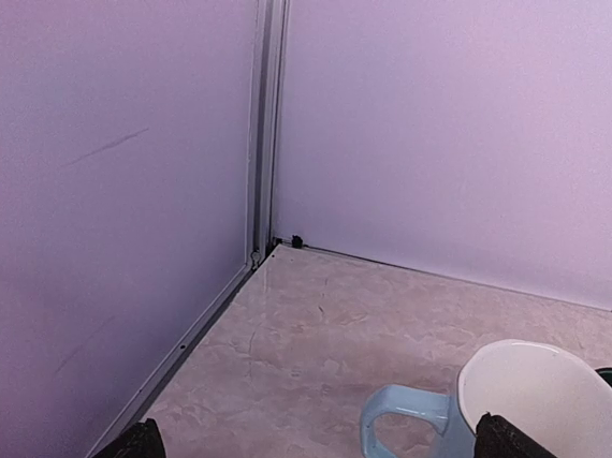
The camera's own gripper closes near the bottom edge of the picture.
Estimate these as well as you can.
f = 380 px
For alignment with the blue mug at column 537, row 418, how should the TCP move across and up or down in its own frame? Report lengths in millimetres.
Right 115 mm and down 58 mm.

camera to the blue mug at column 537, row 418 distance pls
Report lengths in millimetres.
160 mm.

